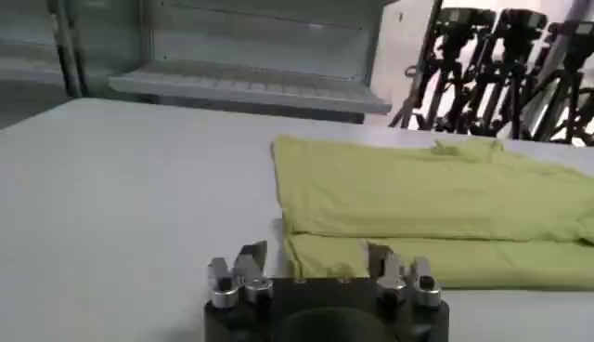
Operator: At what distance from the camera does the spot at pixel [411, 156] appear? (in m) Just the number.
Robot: 0.475
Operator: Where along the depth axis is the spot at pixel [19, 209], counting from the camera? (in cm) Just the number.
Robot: 25.9
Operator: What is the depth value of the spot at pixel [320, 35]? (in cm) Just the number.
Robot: 125.2
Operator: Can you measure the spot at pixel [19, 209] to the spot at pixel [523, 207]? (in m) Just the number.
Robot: 0.524
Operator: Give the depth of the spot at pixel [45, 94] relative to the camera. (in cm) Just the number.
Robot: 122.2
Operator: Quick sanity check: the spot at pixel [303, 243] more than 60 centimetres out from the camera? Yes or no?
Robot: no
